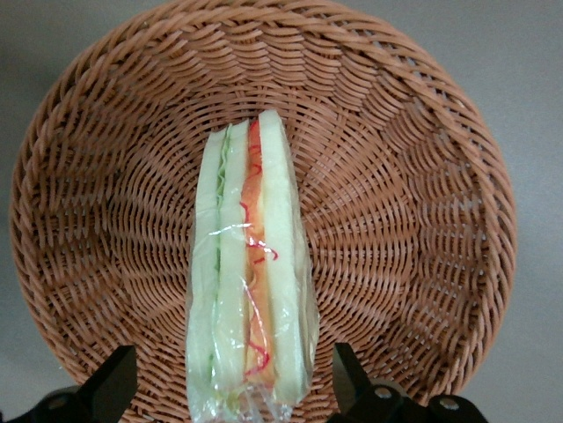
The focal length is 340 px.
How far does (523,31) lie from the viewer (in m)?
0.21

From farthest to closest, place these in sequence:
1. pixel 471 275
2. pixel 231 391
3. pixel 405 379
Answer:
pixel 405 379 > pixel 471 275 > pixel 231 391

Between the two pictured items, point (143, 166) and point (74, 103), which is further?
point (143, 166)

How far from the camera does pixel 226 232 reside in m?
0.15

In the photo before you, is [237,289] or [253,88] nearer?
[237,289]

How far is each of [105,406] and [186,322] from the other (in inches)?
1.72

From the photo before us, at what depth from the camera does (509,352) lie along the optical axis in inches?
10.26

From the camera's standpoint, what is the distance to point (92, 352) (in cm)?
23.4

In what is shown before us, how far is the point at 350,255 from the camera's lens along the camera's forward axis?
232 millimetres

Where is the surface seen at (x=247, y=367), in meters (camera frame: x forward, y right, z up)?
(0.134, -0.014, -0.060)

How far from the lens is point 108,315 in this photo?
0.810ft

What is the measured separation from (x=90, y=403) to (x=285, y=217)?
0.10 meters

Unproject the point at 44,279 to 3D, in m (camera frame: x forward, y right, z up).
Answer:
(0.217, -0.154, -0.041)

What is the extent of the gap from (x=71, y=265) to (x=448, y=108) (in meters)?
0.25

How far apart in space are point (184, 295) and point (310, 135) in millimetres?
146

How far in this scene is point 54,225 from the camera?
21.5cm

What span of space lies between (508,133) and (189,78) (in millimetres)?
206

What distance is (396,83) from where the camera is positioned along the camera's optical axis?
0.17 meters

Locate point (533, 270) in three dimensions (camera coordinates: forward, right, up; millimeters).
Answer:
(243, 179, -39)

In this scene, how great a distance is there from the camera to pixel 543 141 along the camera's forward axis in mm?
221

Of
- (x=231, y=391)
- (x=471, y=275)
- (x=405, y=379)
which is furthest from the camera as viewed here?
(x=405, y=379)

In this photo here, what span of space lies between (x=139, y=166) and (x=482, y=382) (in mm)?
306

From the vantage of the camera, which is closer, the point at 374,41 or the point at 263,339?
the point at 263,339
